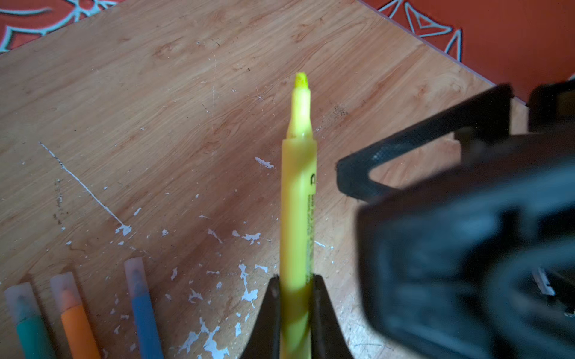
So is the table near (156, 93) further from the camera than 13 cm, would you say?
Yes
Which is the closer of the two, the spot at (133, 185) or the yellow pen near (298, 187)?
The yellow pen near (298, 187).
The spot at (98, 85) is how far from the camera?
30.2 cm from the camera.
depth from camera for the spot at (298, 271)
I'd say 7.6 cm.
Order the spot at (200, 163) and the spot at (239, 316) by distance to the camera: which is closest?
It's the spot at (239, 316).
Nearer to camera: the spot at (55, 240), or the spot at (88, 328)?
The spot at (88, 328).
